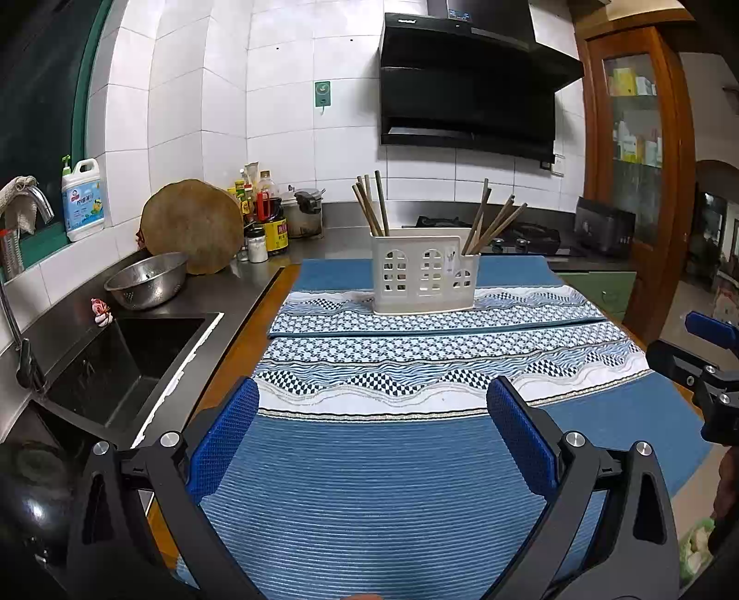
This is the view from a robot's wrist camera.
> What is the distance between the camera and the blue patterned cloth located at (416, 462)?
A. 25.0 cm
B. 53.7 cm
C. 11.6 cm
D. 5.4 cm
A
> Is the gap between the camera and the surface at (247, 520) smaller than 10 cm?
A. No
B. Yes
A
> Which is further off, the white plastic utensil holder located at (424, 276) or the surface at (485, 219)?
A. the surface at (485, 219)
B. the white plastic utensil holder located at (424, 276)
A
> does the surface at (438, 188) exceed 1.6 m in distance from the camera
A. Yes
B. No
B
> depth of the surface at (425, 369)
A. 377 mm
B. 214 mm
A
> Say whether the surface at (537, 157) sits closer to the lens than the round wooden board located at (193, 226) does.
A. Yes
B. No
B
